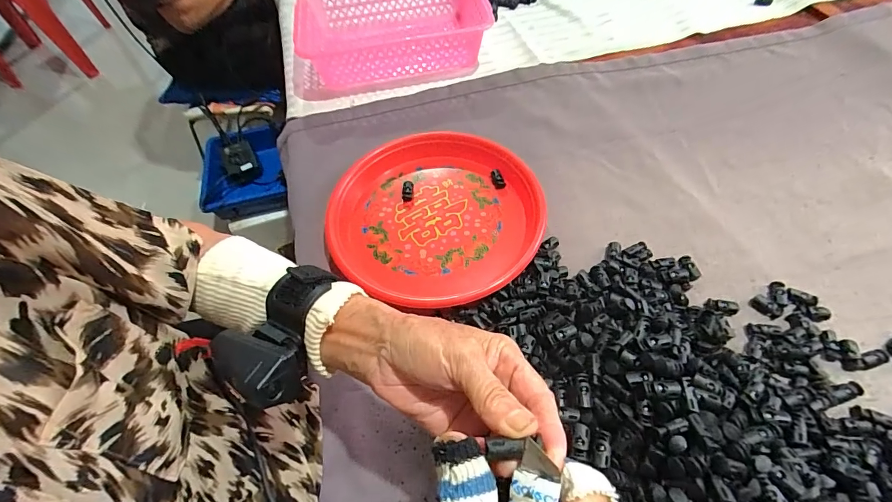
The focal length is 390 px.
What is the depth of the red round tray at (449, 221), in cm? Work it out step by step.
Endpoints: (324, 218), (547, 218)
Real size ≈ 27.5 cm
Size in pixels = 547 − 324 = 223 px
Depth = focal length × real size / size in pixels = 390 × 27.5 / 223 = 48.1 cm
